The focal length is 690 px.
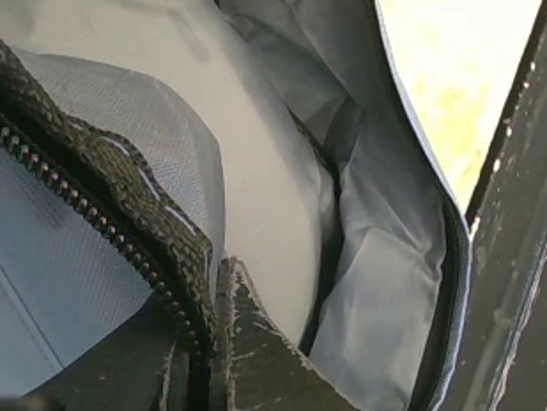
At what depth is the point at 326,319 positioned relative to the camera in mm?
325

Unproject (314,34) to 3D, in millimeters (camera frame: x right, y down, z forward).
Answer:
(17, -72, 288)

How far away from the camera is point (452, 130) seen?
416mm

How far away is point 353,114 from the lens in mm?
307

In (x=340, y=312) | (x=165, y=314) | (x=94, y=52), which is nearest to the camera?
(x=165, y=314)

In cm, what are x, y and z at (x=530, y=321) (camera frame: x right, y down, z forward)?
(16.4, 7.4, 45.1)

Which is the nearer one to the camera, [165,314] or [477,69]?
[165,314]

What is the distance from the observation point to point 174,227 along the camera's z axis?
0.107m

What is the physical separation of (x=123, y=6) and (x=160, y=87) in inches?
1.51

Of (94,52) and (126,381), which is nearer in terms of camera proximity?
(126,381)

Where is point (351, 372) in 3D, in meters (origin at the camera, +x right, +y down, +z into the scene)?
(0.035, 0.075, 0.317)

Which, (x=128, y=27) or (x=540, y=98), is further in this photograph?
(x=540, y=98)

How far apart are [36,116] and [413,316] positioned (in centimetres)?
24.5

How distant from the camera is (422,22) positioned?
399 mm

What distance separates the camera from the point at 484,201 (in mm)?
431

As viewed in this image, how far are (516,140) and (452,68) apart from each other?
0.068 metres

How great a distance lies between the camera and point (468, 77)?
42.0 centimetres

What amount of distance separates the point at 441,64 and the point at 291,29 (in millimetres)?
147

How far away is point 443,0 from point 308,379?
364 mm

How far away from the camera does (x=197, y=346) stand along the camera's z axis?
0.316ft

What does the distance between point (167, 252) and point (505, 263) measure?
1.230ft

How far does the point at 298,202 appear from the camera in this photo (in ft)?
1.059

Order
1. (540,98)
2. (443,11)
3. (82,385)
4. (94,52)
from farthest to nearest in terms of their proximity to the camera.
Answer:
(540,98) > (443,11) > (94,52) > (82,385)
